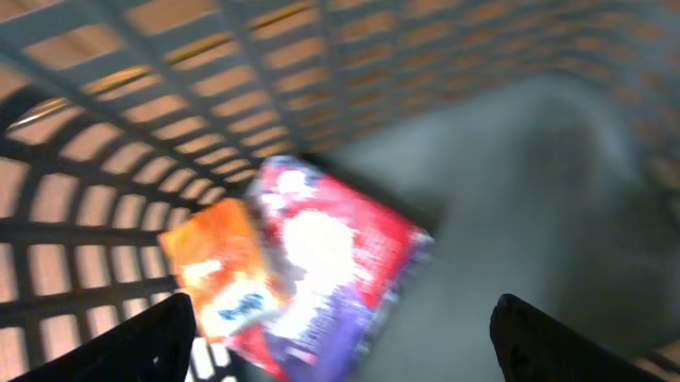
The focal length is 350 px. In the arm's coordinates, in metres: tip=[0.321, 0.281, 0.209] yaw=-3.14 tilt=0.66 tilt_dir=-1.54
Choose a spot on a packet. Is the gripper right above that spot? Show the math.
Packet: at (232, 287)
Going straight down, the gripper lands at: (343, 285)
Error right in the picture ≈ -0.066 m
Error up in the picture ≈ -0.001 m
Picture right, in the arm's axes = (cos(yaw), sin(yaw)) = (cos(-3.14), sin(-3.14)) = (-1.000, -0.002)
Picture up, in the arm's axes = (-sin(yaw), cos(yaw)) = (0.002, -1.000)
Move = error right × picture right + error up × picture up = -0.066 × (-1.000, -0.002) + (-0.001) × (0.002, -1.000) = (0.066, 0.001) m
Target = tip + move = (0.321, 0.281) + (0.066, 0.001) = (0.387, 0.282) m
Length of the move = √(0.066² + 0.001²) = 0.066 m
Lined up (within 0.02 m)? 0.066 ≥ 0.02, so no
